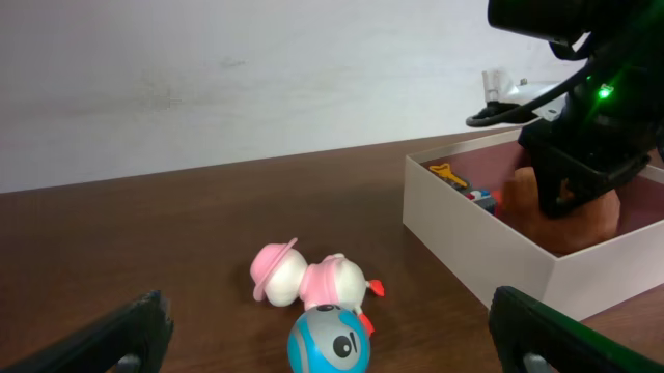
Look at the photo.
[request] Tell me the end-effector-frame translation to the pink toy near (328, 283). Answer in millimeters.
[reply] left: 4 millimeters, down: 126 millimeters, forward: 149 millimeters
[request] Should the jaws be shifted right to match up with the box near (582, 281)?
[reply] yep
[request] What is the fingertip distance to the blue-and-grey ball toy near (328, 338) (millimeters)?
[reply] about 140 millimeters
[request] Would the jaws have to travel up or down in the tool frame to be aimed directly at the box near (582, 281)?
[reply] down
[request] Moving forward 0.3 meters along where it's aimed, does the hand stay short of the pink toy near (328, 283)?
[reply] nope
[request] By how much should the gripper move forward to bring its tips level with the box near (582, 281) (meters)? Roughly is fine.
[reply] about 0.12 meters
